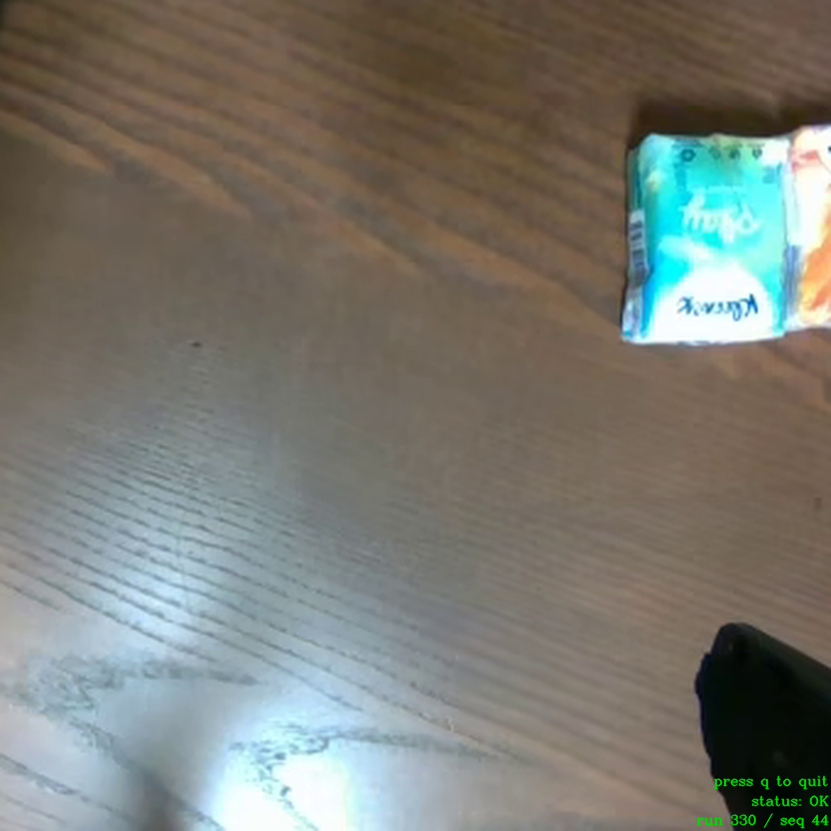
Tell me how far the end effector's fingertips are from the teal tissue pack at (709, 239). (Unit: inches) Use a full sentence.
The teal tissue pack at (709, 239) is located 9.9 inches from the end effector's fingertips.
